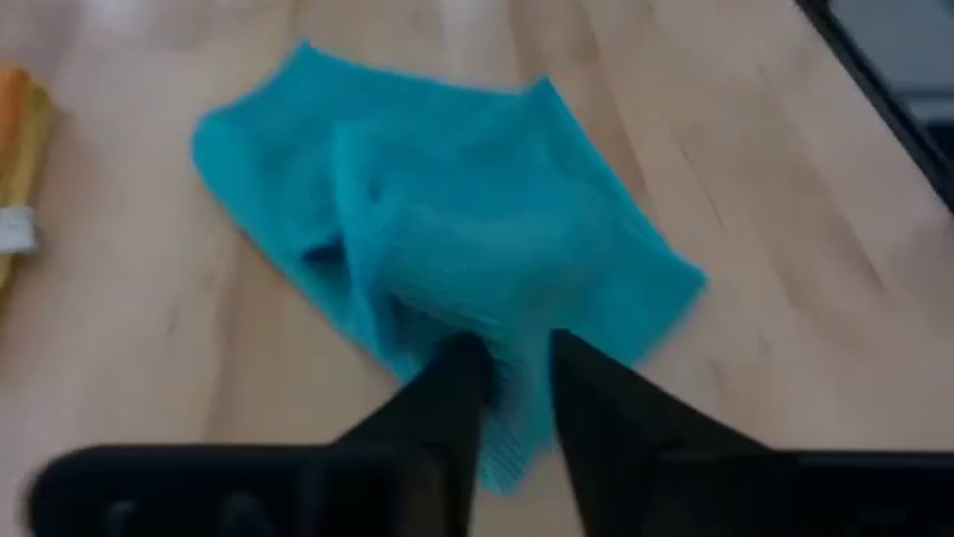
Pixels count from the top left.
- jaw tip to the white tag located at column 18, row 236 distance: 205 millimetres
